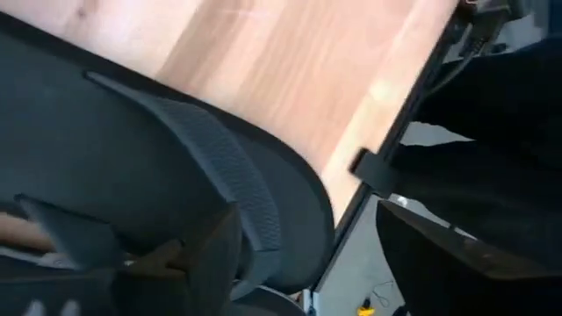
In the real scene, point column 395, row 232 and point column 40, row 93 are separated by 169 mm, point to point.
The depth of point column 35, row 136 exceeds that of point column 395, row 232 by 49 mm.
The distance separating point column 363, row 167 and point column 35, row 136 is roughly 220 mm.
